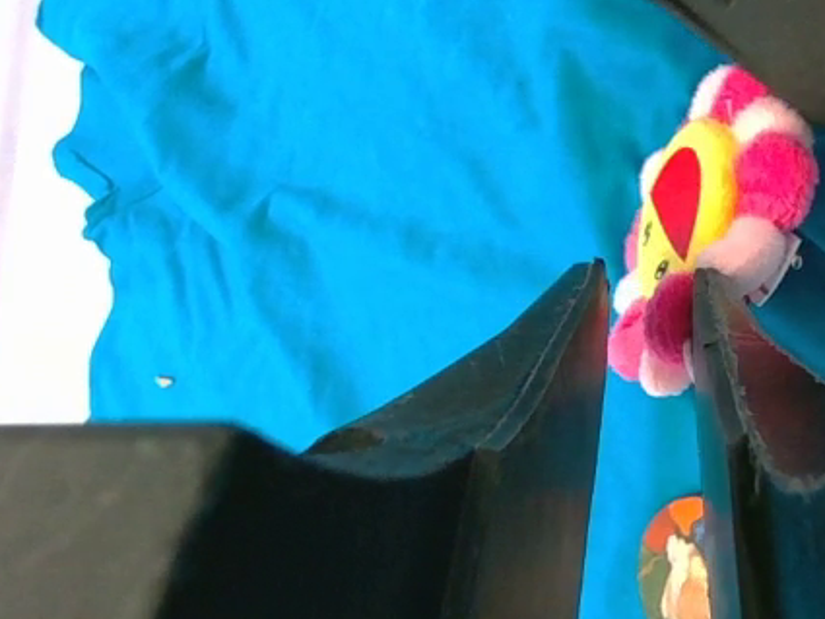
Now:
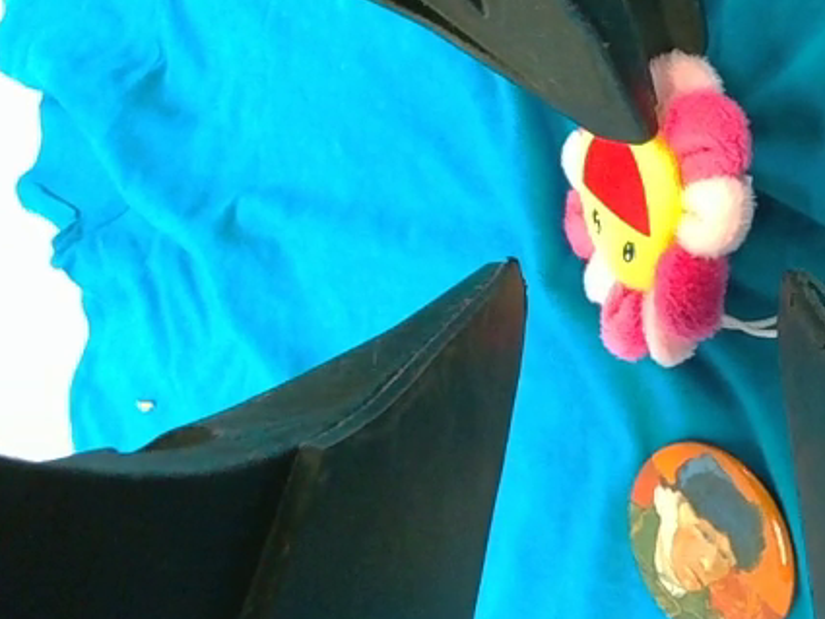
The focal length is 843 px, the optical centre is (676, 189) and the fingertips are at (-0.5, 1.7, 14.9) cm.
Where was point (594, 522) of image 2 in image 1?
[605, 557]
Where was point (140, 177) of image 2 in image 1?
[177, 162]
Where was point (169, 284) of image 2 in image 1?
[197, 268]
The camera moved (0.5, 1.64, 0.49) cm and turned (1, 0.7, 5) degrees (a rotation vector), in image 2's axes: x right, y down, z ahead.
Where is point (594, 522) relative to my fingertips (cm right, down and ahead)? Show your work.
In image 1: (605, 557)
Lens distortion: small
Without the rotation = (605, 557) rotated by (-1, -0.7, -5) degrees = (627, 580)
Disparity in y = 580 - 522 = 58 px
Pixels from centre = 580 - 189 = 391 px
Depth = (focal length * move down - pixels from centre * move ahead) / disparity = (843 * 1.64 - 391 * 0.49) / 58 = (1382.52 - 191.59) / 58 = 1190.93 / 58 = 20.5 cm
Right of the camera = (x - centre x) * depth / focal length = (594 - 676) * 20.5 / 843 = -2.0 cm
Down from the camera = (y - centre y) * depth / focal length = (522 - 189) * 20.5 / 843 = 8.1 cm
From the fingertips = (right, down, depth) - fingertips = (-2.0, 8.1, 20.5) - (-0.5, 1.7, 14.9) = (-1.5, 6.4, 5.6) cm
Would closing now pinch that exact spot? no
